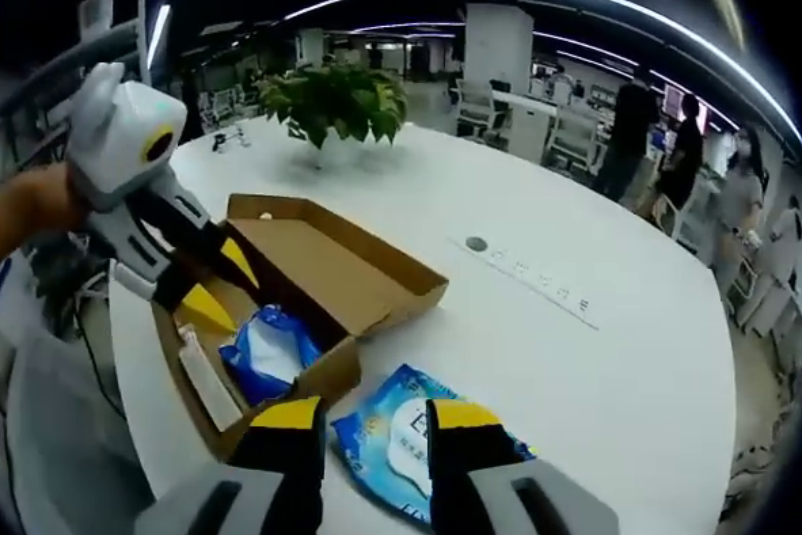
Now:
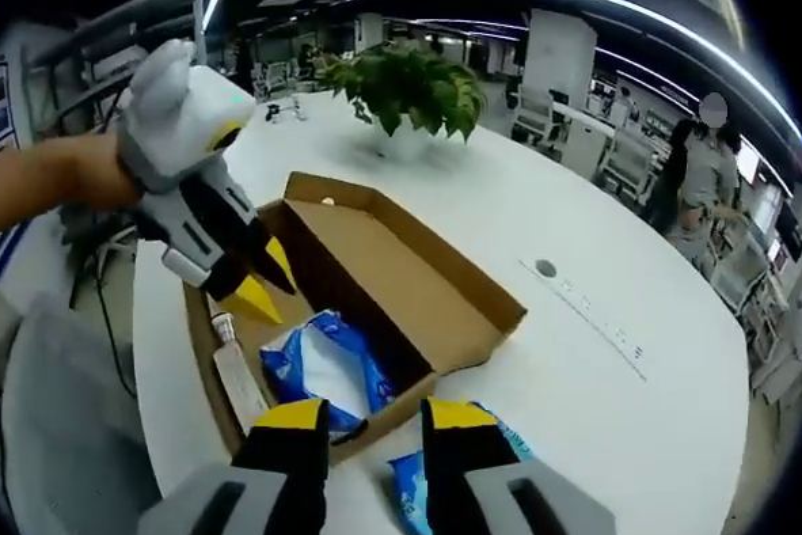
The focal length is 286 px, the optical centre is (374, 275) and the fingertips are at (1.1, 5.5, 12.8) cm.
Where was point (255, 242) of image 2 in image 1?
[210, 246]
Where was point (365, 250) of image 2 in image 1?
[298, 251]
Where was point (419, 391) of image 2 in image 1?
[341, 353]
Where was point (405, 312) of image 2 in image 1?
[328, 295]
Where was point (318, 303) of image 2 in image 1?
[261, 300]
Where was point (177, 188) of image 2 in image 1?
[122, 203]
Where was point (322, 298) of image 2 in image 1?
[265, 296]
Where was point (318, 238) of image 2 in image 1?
[255, 246]
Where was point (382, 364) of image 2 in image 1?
[316, 341]
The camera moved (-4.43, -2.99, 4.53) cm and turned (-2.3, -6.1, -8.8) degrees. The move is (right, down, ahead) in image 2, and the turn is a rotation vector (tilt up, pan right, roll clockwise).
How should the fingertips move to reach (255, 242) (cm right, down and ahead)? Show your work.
Match in image 1: (210, 246)
Lens distortion: too large to triangulate
Depth by eye ~ 20.6 cm
Right of the camera ~ -9.1 cm
Down from the camera ~ -2.5 cm
Offset = (right, down, depth) - fingertips = (-9.1, -2.5, 20.6) - (1.1, 5.5, 12.8) = (-10.2, -8.0, 7.8) cm
Would the fingertips close on that exact spot? no
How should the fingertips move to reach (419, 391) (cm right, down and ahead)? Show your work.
Match in image 1: (341, 353)
Lens distortion: too large to triangulate
Depth by eye ~ 18.9 cm
Right of the camera ~ 3.2 cm
Down from the camera ~ 8.3 cm
Offset = (right, down, depth) - fingertips = (3.2, 8.3, 18.9) - (1.1, 5.5, 12.8) = (2.1, 2.8, 6.1) cm
Would the fingertips close on that exact spot? no
